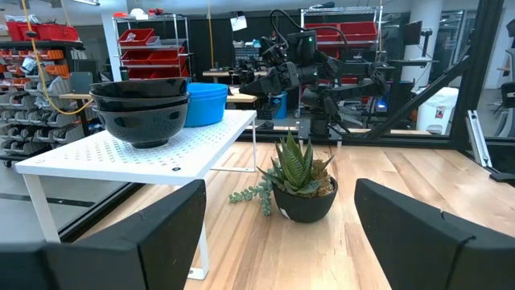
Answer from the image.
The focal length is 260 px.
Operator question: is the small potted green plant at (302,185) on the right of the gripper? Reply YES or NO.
YES.
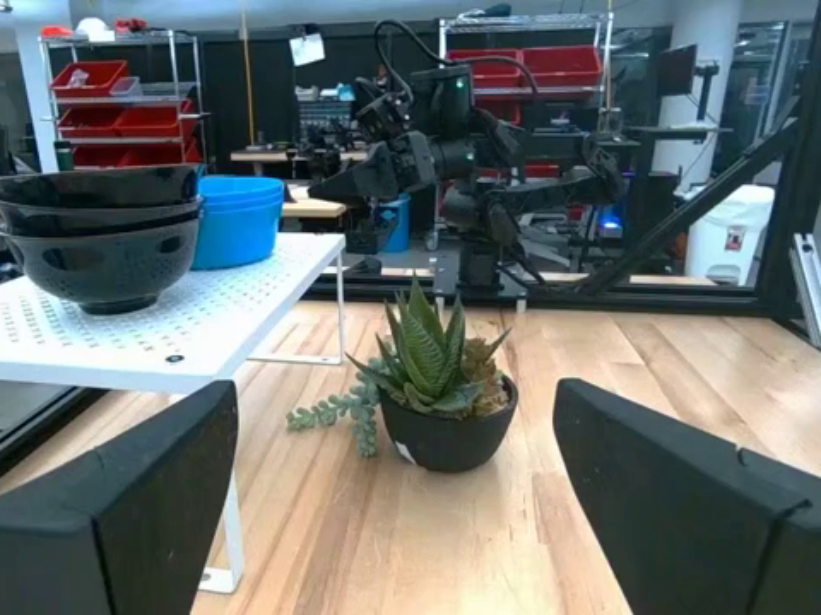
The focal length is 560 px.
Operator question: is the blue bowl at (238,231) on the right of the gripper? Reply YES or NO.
NO.
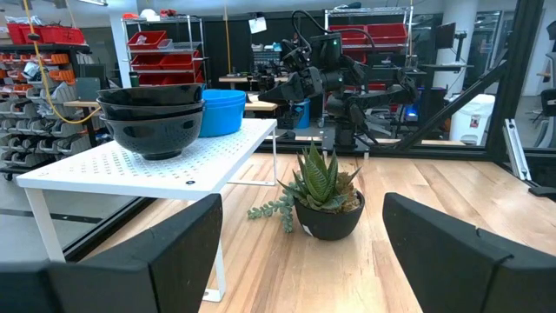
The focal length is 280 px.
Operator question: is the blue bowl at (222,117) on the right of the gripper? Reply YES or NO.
NO.
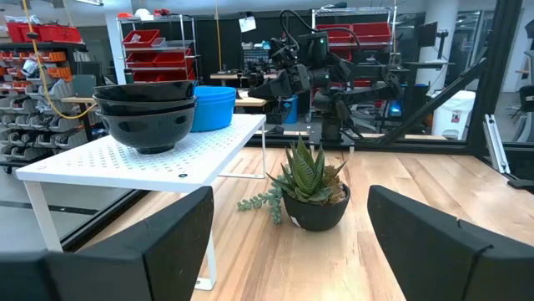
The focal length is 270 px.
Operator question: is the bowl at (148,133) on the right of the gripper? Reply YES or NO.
NO.
